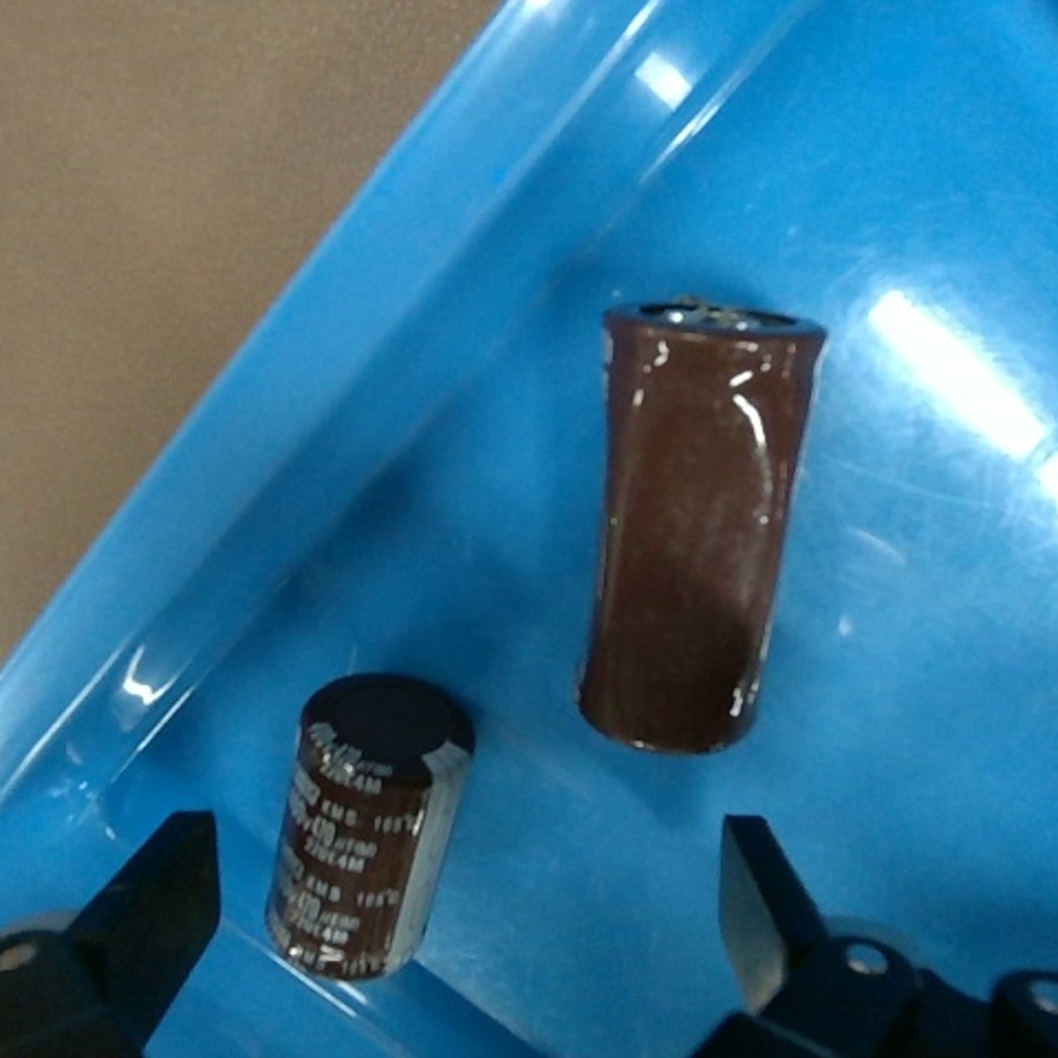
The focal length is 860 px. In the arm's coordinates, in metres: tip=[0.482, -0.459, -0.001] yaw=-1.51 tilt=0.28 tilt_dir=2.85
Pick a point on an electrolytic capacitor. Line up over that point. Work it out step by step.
Electrolytic capacitor: at (386, 739)
Where the gripper would land: (473, 841)
Error right in the picture ~ -0.010 m
Error up in the picture ~ 0.037 m
Picture right, in the arm's axes = (cos(yaw), sin(yaw)) = (cos(-1.51), sin(-1.51)) = (0.061, -0.998)
Picture up, in the arm's axes = (-sin(yaw), cos(yaw)) = (0.998, 0.061)
Move = error right * picture right + error up * picture up = -0.010 * (0.061, -0.998) + 0.037 * (0.998, 0.061) = (0.036, 0.012) m
Target = tip + move = (0.482, -0.459) + (0.036, 0.012) = (0.518, -0.447) m
Distance to move = sqrt(0.036**2 + 0.012**2) = 0.038 m
Lined up before the move (within 0.02 m)? 0.038 >= 0.02, so no
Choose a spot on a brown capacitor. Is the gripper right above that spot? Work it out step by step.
Brown capacitor: at (708, 384)
Where the gripper would land: (473, 841)
Error right in the picture ~ 0.037 m
Error up in the picture ~ 0.096 m
Picture right, in the arm's axes = (cos(yaw), sin(yaw)) = (cos(-1.51), sin(-1.51)) = (0.061, -0.998)
Picture up, in the arm's axes = (-sin(yaw), cos(yaw)) = (0.998, 0.061)
Move = error right * picture right + error up * picture up = 0.037 * (0.061, -0.998) + 0.096 * (0.998, 0.061) = (0.098, -0.031) m
Target = tip + move = (0.482, -0.459) + (0.098, -0.031) = (0.580, -0.490) m
Distance to move = sqrt(0.098**2 + (-0.031)**2) = 0.103 m
Lined up (within 0.02 m)? 0.103 >= 0.02, so no
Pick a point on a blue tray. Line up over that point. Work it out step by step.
Blue tray: at (973, 186)
Where the gripper would land: (473, 841)
Error right in the picture ~ 0.075 m
Error up in the picture ~ 0.119 m
Picture right, in the arm's axes = (cos(yaw), sin(yaw)) = (cos(-1.51), sin(-1.51)) = (0.061, -0.998)
Picture up, in the arm's axes = (-sin(yaw), cos(yaw)) = (0.998, 0.061)
Move = error right * picture right + error up * picture up = 0.075 * (0.061, -0.998) + 0.119 * (0.998, 0.061) = (0.123, -0.068) m
Target = tip + move = (0.482, -0.459) + (0.123, -0.068) = (0.605, -0.527) m
Distance to move = sqrt(0.123**2 + (-0.068)**2) = 0.141 m
Lined up before the move (within 0.02 m)? 0.141 >= 0.02, so no
